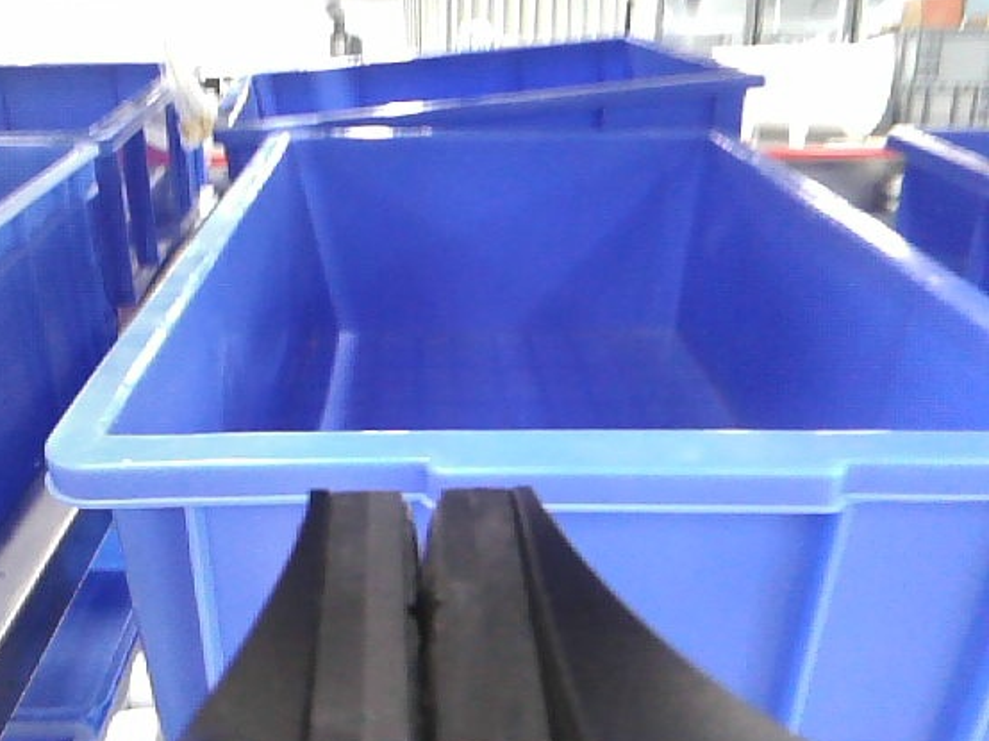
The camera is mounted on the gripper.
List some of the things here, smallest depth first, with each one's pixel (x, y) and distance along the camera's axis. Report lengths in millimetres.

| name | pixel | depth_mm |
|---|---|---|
| blue plastic bin | [943, 208] | 643 |
| blue plastic bin | [604, 84] | 1030 |

